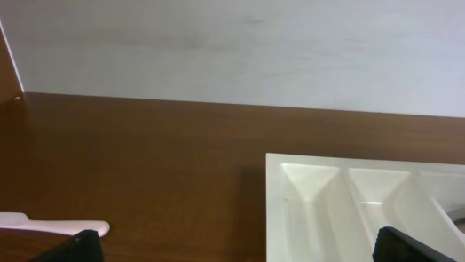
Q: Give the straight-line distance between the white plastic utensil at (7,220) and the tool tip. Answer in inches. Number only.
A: 13.8
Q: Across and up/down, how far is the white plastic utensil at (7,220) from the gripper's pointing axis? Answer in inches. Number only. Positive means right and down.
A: [-10.3, 5.8]
